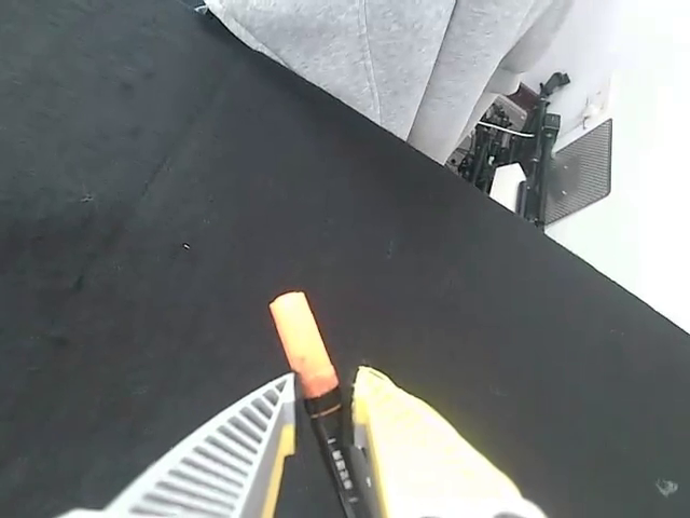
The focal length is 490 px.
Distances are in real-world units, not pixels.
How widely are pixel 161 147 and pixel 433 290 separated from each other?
0.761 feet

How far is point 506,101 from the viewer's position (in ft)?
4.333

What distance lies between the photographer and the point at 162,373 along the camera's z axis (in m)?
0.296

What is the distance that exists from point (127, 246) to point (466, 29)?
11.62 inches

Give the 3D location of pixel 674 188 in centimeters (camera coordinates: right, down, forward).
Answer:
(62.0, -12.0, 89.3)

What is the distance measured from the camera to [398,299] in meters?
0.381

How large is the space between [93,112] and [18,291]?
123 mm

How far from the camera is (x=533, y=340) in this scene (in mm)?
426

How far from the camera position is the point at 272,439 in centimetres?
9.7

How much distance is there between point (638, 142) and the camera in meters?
1.014

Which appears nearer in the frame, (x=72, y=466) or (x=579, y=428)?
(x=72, y=466)

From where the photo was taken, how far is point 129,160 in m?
0.323

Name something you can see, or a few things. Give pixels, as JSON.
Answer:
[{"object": "orange cap", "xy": [301, 344]}]

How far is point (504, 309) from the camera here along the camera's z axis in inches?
16.60

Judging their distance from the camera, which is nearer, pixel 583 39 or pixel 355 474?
pixel 355 474

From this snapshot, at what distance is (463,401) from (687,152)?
815 mm

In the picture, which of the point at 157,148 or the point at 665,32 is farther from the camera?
the point at 665,32

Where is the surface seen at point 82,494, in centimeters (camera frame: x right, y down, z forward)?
(-13.5, 12.9, 26.3)
